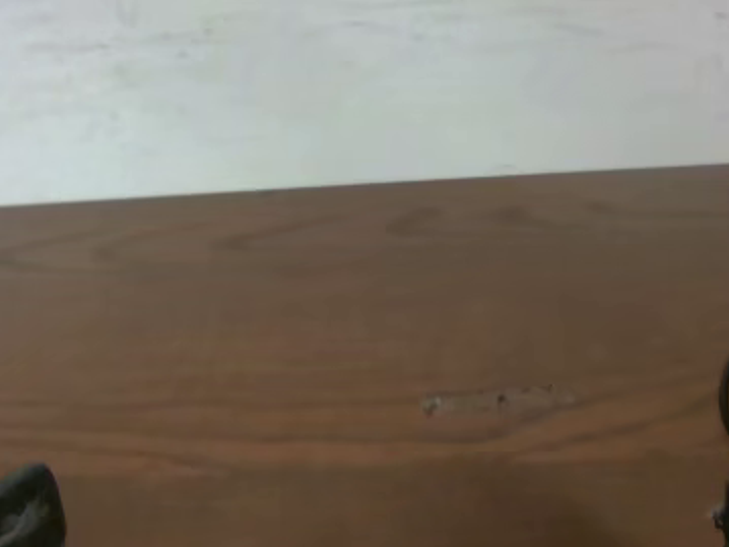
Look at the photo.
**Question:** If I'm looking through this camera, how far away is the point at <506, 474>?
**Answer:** 12.1 inches

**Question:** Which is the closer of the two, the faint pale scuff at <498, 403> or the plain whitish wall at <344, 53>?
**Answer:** the faint pale scuff

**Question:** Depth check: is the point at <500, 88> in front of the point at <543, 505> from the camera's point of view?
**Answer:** no

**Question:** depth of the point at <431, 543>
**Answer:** 11.0 inches

